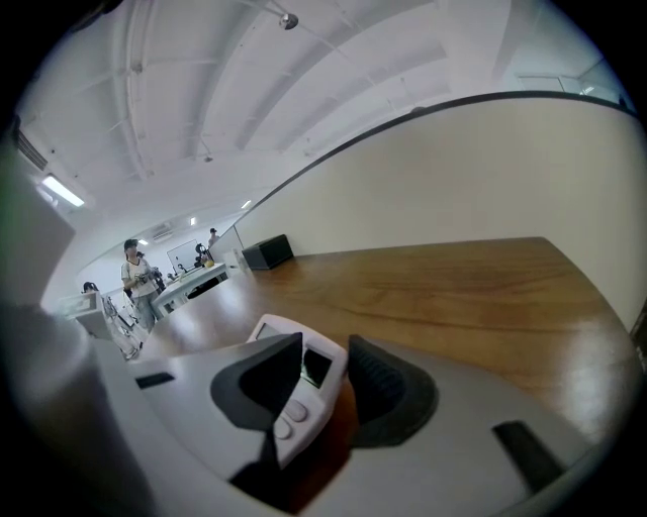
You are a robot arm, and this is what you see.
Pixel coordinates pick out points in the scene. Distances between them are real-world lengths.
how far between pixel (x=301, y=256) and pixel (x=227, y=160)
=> 495.4 cm.
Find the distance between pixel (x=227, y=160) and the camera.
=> 352.9 cm.
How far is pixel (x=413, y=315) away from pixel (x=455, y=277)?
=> 9.1 cm.
